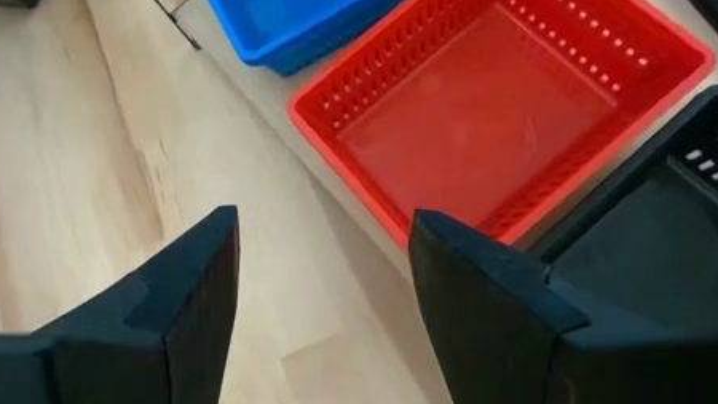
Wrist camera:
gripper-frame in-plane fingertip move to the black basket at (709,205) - 20.1 cm to the right and 6.6 cm down
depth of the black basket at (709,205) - 25.6 cm
